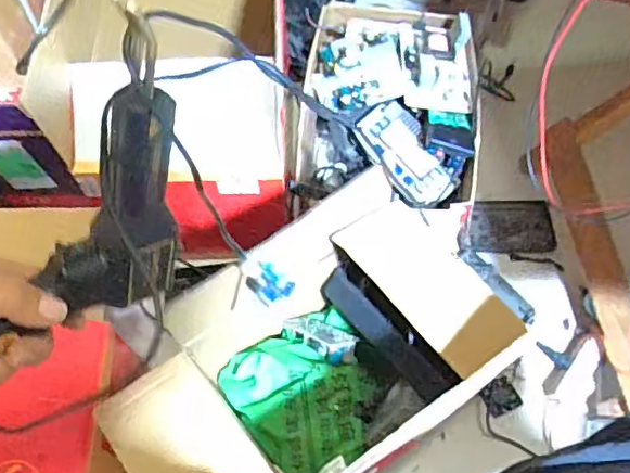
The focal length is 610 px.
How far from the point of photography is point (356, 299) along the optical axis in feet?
2.583

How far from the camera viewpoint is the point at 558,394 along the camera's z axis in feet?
3.013

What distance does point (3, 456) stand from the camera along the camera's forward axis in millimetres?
588

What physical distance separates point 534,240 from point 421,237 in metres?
0.377

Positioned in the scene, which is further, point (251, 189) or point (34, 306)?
point (251, 189)

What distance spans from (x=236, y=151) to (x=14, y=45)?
309 millimetres

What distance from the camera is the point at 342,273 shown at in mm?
793

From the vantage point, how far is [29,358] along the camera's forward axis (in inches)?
14.44

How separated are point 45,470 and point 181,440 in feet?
0.465

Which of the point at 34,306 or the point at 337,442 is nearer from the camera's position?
the point at 34,306

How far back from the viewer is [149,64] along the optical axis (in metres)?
0.327

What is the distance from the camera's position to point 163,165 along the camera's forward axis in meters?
0.372

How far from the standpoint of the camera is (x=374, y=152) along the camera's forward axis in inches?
36.48

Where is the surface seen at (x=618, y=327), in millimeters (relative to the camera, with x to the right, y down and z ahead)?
(427, 128, 872)

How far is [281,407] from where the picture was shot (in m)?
0.760

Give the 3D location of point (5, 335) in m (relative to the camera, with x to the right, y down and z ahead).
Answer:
(-0.186, 0.060, 0.361)

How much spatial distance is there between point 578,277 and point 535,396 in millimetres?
197

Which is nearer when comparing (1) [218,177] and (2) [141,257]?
(2) [141,257]

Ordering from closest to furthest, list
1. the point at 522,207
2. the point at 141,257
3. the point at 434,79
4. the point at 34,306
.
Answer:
the point at 34,306, the point at 141,257, the point at 434,79, the point at 522,207

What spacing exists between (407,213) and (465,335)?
0.573 ft

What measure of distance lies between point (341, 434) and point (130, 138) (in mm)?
530

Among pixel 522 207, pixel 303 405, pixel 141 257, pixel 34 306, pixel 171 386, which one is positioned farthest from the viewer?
pixel 522 207

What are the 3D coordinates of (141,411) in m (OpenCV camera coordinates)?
(-0.176, 0.178, 0.614)
